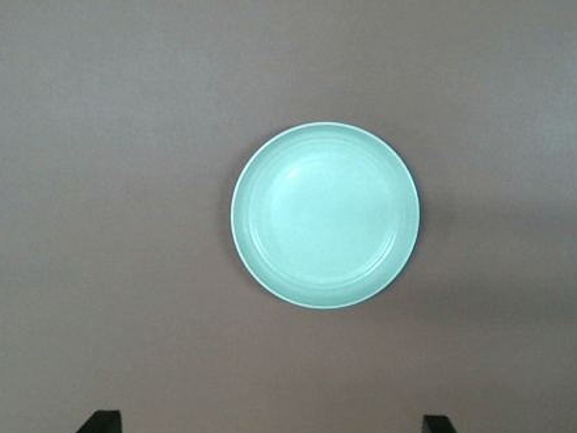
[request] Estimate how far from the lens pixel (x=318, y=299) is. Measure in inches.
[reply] ~21.9 inches
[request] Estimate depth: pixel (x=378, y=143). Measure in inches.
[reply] ~20.9 inches
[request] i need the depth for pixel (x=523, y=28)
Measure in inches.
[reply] ~20.9 inches
